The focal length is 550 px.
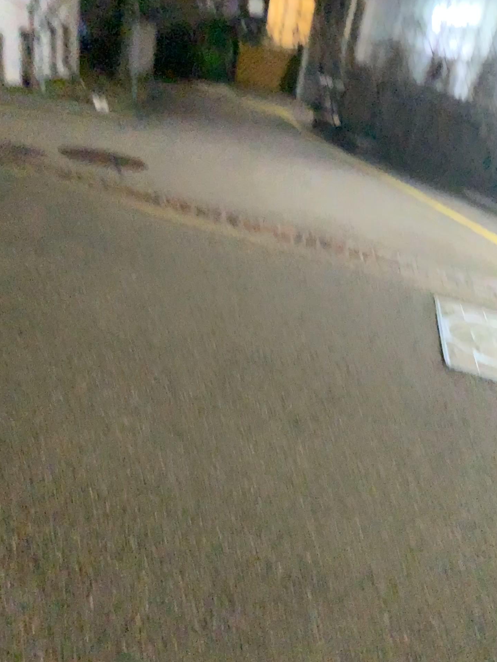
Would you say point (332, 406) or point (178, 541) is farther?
point (332, 406)

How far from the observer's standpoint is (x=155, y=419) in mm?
2505

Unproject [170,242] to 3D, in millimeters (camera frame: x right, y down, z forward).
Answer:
(-647, -739, 4595)

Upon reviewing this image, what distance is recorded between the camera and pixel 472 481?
2.54 metres

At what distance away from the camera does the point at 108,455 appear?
223 cm

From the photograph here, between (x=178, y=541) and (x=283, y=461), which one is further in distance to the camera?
(x=283, y=461)

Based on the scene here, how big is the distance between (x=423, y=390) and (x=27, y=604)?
233cm

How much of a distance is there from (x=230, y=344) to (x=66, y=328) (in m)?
0.93

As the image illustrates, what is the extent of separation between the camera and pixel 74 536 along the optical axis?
186 centimetres

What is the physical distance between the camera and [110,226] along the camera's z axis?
4644 mm

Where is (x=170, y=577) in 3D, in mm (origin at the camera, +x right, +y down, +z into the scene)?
(-251, 799, 1794)

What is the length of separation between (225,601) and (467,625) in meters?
0.82

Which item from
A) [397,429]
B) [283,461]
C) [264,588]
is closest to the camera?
[264,588]

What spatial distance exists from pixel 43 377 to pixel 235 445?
0.97 metres

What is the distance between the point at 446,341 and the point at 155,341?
2012mm

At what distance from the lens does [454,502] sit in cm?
240

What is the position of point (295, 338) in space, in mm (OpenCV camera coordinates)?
(299, 49, 3489)

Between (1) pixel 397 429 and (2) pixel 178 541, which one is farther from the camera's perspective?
(1) pixel 397 429

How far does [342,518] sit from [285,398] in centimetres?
81

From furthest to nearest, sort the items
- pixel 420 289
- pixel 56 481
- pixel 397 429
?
pixel 420 289 → pixel 397 429 → pixel 56 481

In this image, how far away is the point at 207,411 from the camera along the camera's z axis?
264 centimetres

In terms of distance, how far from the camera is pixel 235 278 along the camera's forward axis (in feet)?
13.7

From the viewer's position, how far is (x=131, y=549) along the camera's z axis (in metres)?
1.86
